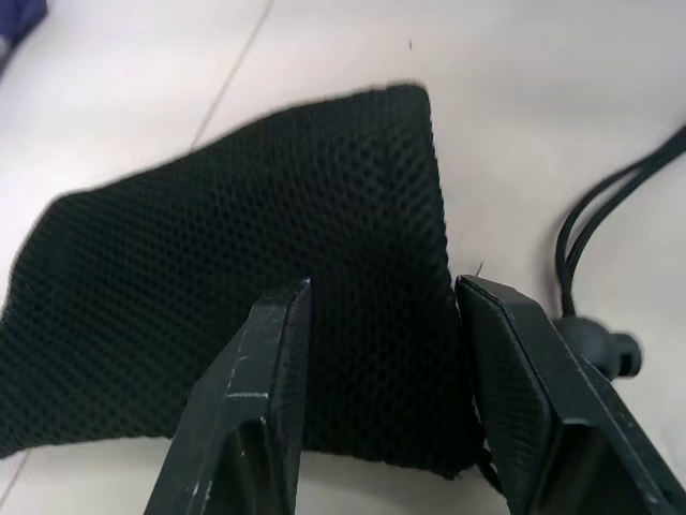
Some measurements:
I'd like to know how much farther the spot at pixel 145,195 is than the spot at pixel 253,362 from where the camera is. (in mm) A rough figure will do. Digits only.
88

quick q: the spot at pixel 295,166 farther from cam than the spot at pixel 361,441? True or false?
true

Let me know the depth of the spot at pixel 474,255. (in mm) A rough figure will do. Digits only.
104

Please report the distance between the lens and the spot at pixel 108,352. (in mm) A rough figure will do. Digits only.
130

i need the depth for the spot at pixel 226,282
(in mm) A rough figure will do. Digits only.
123

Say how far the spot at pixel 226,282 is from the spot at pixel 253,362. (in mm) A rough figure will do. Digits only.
61

